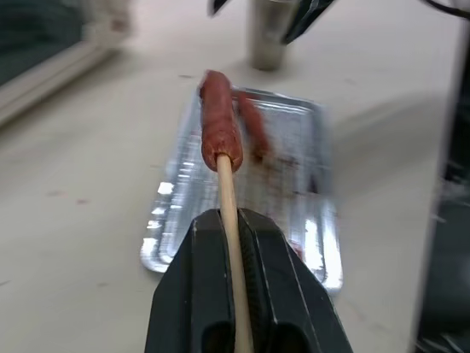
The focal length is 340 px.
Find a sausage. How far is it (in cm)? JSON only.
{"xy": [220, 132], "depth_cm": 13.2}
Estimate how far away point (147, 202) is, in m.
0.28
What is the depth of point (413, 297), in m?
0.23
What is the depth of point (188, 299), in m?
0.06
